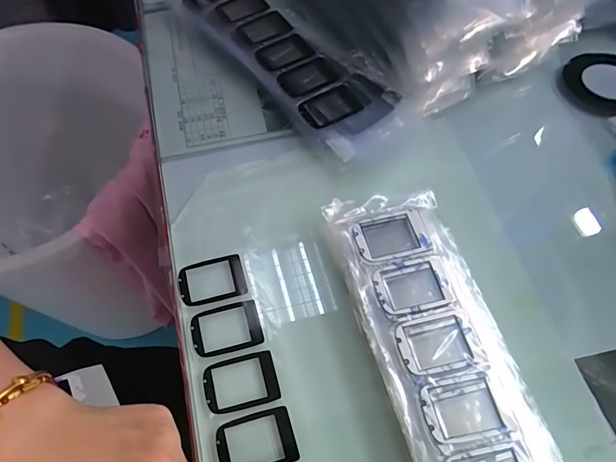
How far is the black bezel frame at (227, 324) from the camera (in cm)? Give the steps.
Endpoints: (191, 338), (259, 320)
Actual size: about 5.2 cm
Apparent size = sqrt((259 - 191)^2 + (338 - 320)^2) = 70 px
Focal length: about 420 px
Distance = focal length * actual size / apparent size = 420 * 5.2 / 70 = 31.2 cm
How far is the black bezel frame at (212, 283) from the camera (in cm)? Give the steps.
Endpoints: (178, 289), (244, 273)
Actual size: about 5.3 cm
Apparent size = sqrt((244 - 178)^2 + (289 - 273)^2) = 68 px
Distance = focal length * actual size / apparent size = 420 * 5.3 / 68 = 32.7 cm
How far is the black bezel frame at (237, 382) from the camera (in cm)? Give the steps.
Endpoints: (204, 393), (276, 374)
Actual size: about 5.2 cm
Apparent size = sqrt((276 - 204)^2 + (393 - 374)^2) = 74 px
Distance = focal length * actual size / apparent size = 420 * 5.2 / 74 = 29.5 cm
